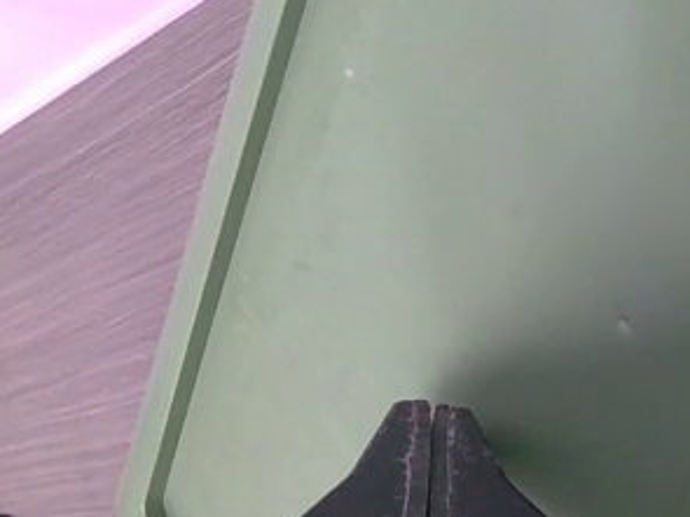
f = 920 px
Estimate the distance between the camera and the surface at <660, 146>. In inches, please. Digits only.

4.8

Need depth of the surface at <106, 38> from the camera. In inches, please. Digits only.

20.9

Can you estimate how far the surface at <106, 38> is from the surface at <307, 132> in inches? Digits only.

15.7

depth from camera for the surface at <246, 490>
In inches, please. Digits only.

7.1

